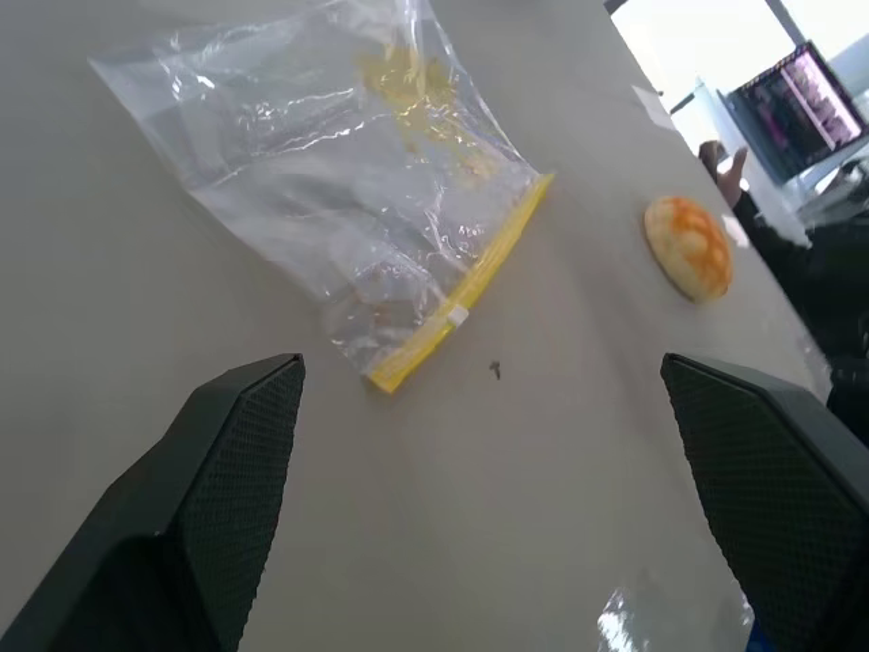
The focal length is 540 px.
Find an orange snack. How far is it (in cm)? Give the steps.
Pixel: (689, 245)
Opposite edges: (661, 197), (720, 296)
Apparent size = sqrt((720 - 661)**2 + (296 - 197)**2) = 115 px
True size ~ 9.4 cm
Depth = focal length * true size / apparent size = 540 * 9.4 / 115 = 44.1 cm
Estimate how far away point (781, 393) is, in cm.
7.5
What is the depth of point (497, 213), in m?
0.295
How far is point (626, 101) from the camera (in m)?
0.607
